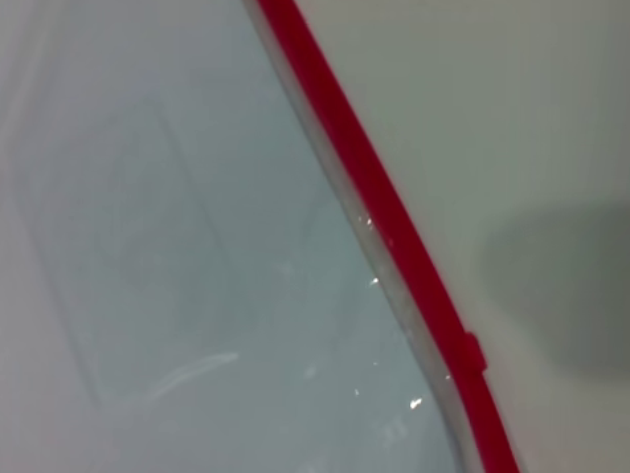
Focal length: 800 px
From where the picture was taken, the surface at (544, 313) is about 9 inches away.
The depth of the surface at (518, 251) is 10 inches.
The camera sees the bag at (166, 270) at a depth of 11 inches.
The range from the camera to the surface at (74, 227) is 12 inches.
In camera coordinates, the surface at (39, 188) has a depth of 12 inches.
Looking through the camera, the surface at (618, 122) is about 10 inches away.
Looking through the camera, the surface at (46, 146) is about 12 inches away.
